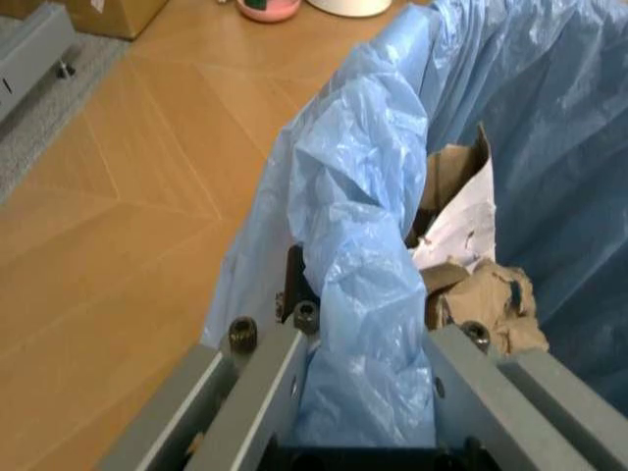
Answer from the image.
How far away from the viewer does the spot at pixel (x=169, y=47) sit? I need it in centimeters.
88.8cm.

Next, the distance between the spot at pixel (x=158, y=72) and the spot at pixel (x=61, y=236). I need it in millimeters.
423mm.

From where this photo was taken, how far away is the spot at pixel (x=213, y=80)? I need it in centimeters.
82.1cm.

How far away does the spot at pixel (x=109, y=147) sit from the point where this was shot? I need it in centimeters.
67.2cm.

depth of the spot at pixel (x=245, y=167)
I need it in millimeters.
670mm.

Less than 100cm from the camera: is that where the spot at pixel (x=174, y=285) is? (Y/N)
Y.

